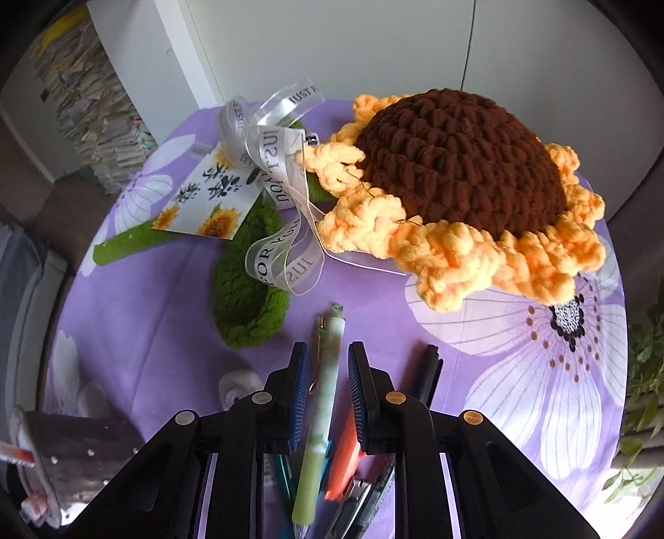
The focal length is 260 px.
**Question:** Which lies at the greater depth: the green leaf located at (245,299) or the crocheted sunflower located at (457,158)?
**Answer:** The green leaf.

**Question:** Is pixel (443,301) more than 15 centimetres from where the picture was taken?
**Answer:** No.

**Question:** Need depth of the card located at (208,203) from the camera.
**Answer:** 15.2 centimetres.

**Question:** How far from the camera would you say the pale green pen located at (326,398) is?
**Answer:** 11.8 centimetres.

**Question:** Tell me how far into the scene the orange highlighter located at (345,460) sits, measured from the camera.
**Answer:** 10.6 centimetres.

